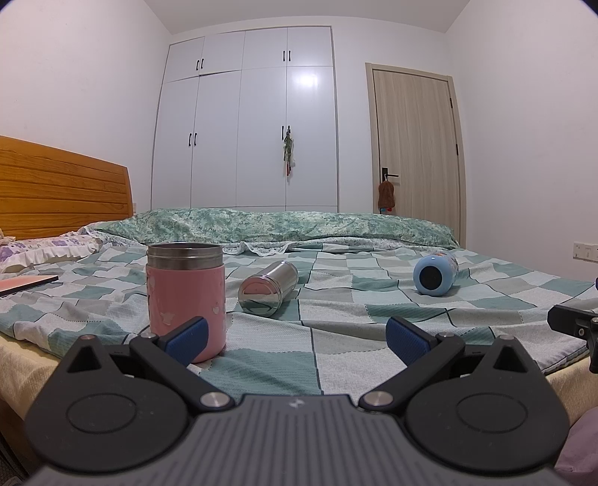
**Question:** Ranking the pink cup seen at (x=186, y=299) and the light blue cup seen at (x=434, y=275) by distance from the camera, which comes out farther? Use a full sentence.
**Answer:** Ranking the pink cup seen at (x=186, y=299) and the light blue cup seen at (x=434, y=275) by depth, the farther comes out as the light blue cup.

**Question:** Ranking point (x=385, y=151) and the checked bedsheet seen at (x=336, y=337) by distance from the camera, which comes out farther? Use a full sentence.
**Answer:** Ranking point (x=385, y=151) and the checked bedsheet seen at (x=336, y=337) by depth, the farther comes out as point (x=385, y=151).

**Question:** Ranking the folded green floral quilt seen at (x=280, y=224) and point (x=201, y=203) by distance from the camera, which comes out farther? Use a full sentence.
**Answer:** Ranking the folded green floral quilt seen at (x=280, y=224) and point (x=201, y=203) by depth, the farther comes out as point (x=201, y=203).

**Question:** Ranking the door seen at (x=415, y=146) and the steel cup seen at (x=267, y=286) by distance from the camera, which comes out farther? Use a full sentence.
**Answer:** Ranking the door seen at (x=415, y=146) and the steel cup seen at (x=267, y=286) by depth, the farther comes out as the door.

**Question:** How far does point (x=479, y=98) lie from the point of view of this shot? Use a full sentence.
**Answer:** From the lens, point (x=479, y=98) is about 182.8 cm away.

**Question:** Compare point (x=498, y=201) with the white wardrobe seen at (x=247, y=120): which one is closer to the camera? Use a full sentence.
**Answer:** Measured from the camera, the closer of point (x=498, y=201) and the white wardrobe seen at (x=247, y=120) is point (x=498, y=201).

